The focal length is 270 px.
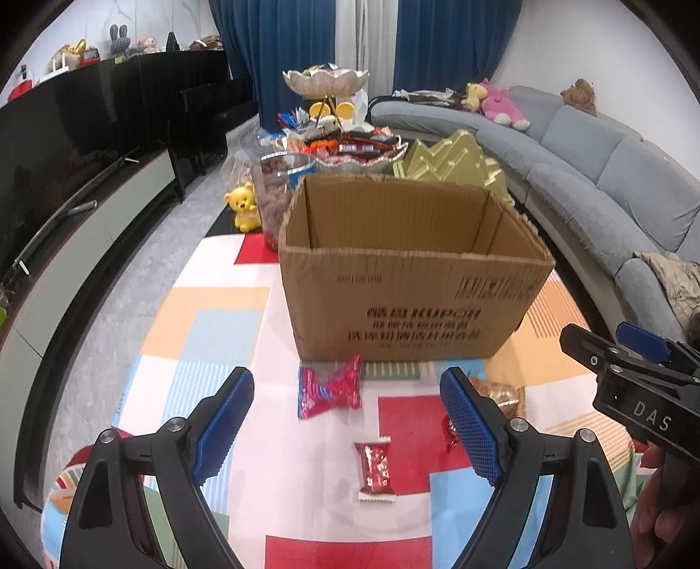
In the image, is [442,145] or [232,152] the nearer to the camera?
[442,145]

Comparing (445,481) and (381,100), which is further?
(381,100)

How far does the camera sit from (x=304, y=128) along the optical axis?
0.76 meters

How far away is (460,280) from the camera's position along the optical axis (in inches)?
7.54

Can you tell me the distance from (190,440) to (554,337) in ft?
1.42

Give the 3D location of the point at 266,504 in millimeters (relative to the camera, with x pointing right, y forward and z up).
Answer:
(-74, 186, -190)

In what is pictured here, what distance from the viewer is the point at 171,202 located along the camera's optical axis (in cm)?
143.4

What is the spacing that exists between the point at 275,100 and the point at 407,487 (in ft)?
9.03

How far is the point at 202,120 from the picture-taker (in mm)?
1354

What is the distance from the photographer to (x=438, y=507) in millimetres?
183

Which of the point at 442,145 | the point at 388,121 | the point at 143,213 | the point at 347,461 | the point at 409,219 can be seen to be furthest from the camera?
the point at 388,121

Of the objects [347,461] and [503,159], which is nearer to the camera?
[347,461]

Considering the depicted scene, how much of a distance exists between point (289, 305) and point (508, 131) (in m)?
2.01

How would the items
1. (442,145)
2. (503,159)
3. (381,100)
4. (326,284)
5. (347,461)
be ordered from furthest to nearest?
(381,100)
(503,159)
(442,145)
(347,461)
(326,284)

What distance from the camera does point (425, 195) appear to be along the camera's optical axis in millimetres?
289

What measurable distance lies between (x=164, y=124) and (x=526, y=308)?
185.6 centimetres

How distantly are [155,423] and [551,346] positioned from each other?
1.713ft

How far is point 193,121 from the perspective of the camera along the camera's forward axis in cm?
126.8

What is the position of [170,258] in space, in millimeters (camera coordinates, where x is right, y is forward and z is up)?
(-828, 1060, 182)

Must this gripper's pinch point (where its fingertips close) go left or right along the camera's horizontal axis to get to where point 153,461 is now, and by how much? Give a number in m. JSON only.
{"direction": "left", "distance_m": 0.054}

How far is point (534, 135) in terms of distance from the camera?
1.45 metres

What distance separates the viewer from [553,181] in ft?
2.71

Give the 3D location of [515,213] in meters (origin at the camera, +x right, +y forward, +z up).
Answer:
(0.182, 0.239, 0.090)

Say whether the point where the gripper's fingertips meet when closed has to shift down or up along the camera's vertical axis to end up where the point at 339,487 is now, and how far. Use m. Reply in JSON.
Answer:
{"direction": "down", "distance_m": 0.138}

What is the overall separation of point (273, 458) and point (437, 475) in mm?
158

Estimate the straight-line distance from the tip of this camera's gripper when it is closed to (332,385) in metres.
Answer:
0.12

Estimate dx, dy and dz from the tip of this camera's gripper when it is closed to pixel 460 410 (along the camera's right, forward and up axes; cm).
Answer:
(4.4, -4.0, -0.8)
